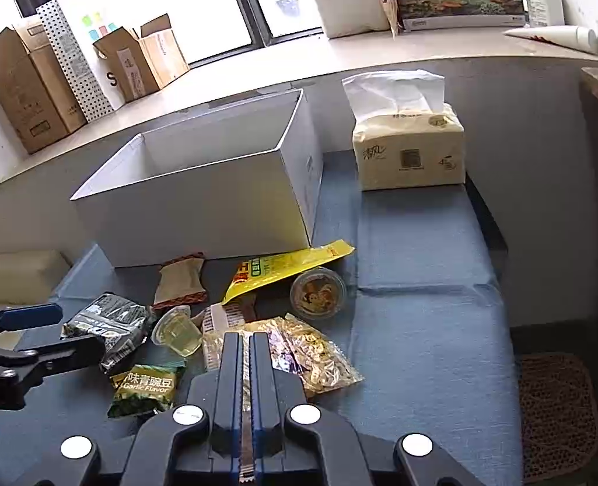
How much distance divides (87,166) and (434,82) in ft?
2.192

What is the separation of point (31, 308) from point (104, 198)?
0.183 meters

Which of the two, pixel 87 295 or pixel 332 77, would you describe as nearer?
pixel 87 295

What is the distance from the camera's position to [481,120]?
474mm

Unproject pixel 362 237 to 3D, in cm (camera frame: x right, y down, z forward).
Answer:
(6.8, -0.6, 38.2)

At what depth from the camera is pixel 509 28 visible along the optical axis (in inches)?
23.16

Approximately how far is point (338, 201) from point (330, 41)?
0.508 meters

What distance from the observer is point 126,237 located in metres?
0.416

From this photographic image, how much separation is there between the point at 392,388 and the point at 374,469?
19.3 centimetres

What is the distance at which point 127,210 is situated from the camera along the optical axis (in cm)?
38.4

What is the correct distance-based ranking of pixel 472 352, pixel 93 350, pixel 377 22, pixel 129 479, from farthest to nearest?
pixel 377 22 > pixel 472 352 > pixel 93 350 > pixel 129 479

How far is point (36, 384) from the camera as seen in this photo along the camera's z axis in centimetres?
13.7

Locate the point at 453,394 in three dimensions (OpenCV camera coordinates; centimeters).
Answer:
(11.4, 10.5, 22.4)

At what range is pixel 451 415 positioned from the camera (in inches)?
8.38

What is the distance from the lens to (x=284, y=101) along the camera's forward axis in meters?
0.482

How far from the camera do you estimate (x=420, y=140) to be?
1.264 ft

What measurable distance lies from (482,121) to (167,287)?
498mm

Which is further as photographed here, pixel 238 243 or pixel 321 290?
pixel 238 243

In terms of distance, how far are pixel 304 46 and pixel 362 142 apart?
0.504 m

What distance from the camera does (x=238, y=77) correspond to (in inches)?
25.16

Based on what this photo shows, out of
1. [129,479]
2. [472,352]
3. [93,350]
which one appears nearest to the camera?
[129,479]

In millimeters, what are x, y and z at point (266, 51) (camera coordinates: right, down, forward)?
(-70, -519, 871)
